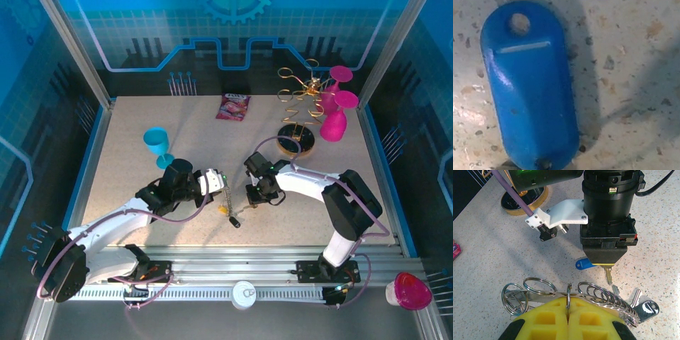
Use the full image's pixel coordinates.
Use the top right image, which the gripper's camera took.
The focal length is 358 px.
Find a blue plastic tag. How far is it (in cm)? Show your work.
Position in the image: (530, 85)
Edge pixels: (491, 94), (571, 80)
Apparent size = √((571 − 491)² + (94 − 80)²) = 81 px
Real size ≈ 2.2 cm
Depth = focal length × real size / apparent size = 358 × 2.2 / 81 = 9.7 cm
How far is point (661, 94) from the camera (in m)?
0.09
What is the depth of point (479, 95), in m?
0.10
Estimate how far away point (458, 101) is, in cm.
10.3
